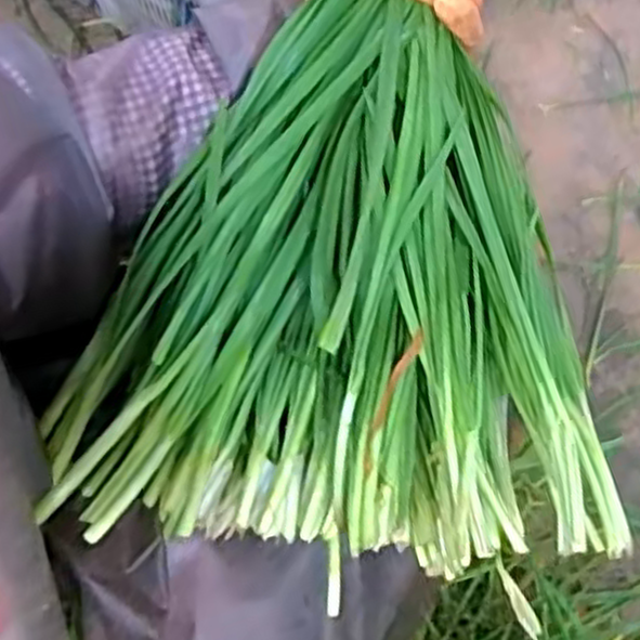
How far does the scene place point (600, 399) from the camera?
0.97 meters

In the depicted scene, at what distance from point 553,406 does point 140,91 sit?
259 millimetres

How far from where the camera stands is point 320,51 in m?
0.39

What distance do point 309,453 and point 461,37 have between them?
0.748 ft

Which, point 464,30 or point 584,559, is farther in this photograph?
point 584,559

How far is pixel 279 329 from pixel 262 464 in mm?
62

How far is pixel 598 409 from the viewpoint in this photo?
0.97m

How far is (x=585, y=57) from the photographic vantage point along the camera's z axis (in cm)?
116.7

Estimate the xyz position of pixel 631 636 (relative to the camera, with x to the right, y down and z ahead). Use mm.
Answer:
(320, 318, 849)

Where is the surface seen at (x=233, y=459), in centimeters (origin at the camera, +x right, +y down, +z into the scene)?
(-4.0, 6.5, 40.6)

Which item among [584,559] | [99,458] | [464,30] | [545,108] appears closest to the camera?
[99,458]

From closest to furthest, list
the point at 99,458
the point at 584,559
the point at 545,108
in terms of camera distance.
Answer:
the point at 99,458
the point at 584,559
the point at 545,108

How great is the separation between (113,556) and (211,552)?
0.07 meters

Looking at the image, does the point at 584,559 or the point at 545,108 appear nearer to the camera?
the point at 584,559

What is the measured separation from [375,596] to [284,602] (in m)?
0.05

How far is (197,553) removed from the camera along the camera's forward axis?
1.577ft

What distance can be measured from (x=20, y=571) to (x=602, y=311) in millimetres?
869

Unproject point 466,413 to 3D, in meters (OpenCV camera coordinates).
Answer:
(0.064, 0.039, 0.353)

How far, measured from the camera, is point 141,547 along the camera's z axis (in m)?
0.43

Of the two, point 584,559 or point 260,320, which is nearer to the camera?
point 260,320

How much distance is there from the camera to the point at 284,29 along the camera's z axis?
40.9cm

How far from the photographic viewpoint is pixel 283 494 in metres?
0.39

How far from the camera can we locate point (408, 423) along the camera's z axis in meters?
0.37
